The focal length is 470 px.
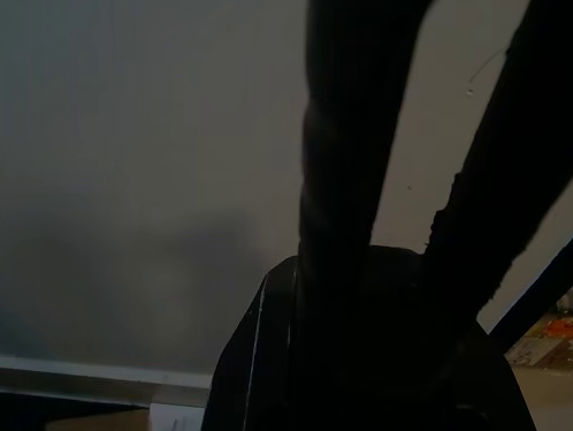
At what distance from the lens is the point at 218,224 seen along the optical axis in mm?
394

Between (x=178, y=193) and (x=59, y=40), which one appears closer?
(x=59, y=40)

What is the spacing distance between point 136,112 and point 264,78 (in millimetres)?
93

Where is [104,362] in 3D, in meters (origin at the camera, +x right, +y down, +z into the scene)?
(-0.235, 0.188, 0.625)

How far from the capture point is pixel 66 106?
31.6 centimetres

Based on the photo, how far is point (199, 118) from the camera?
31.4 centimetres

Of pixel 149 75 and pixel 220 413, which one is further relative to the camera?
pixel 149 75

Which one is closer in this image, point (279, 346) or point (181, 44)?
point (279, 346)

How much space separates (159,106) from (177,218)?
0.366 feet

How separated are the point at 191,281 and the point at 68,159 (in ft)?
0.549

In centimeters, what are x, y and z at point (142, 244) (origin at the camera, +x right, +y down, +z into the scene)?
(-12.8, 2.6, 42.4)

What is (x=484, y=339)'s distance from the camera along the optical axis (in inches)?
2.99

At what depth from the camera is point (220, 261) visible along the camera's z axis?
433 mm

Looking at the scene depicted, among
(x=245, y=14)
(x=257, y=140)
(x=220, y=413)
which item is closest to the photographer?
(x=220, y=413)

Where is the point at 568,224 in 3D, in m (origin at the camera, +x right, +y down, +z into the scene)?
(0.229, 0.007, 0.370)

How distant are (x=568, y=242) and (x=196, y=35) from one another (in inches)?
13.37

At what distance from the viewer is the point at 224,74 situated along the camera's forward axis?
0.287m

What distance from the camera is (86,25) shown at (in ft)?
0.889

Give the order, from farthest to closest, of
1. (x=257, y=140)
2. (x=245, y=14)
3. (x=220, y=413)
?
(x=257, y=140) > (x=245, y=14) > (x=220, y=413)

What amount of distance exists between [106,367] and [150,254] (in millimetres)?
281

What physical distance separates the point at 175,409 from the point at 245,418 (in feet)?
2.307

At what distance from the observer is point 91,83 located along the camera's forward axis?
30.1 centimetres

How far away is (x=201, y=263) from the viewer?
438 mm
